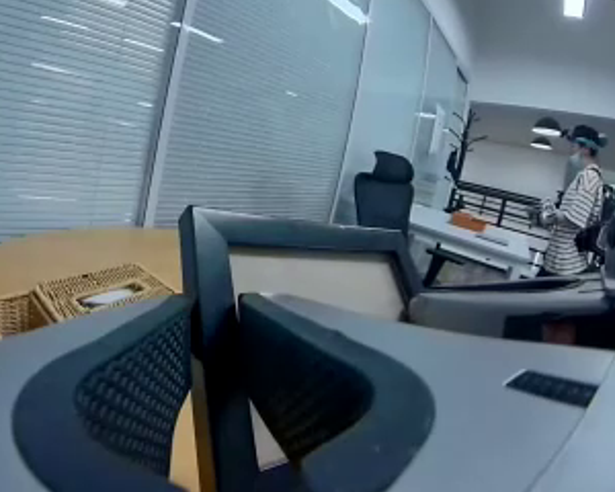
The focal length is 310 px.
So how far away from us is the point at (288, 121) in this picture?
Approximately 1179 millimetres.
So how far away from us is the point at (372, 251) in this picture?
Approximately 175 millimetres.
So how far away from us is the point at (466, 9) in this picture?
Approximately 2792 millimetres.
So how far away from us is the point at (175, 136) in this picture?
Approximately 803 millimetres.
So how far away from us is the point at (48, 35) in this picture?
Approximately 408 millimetres.
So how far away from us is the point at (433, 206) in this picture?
Approximately 3459 millimetres.
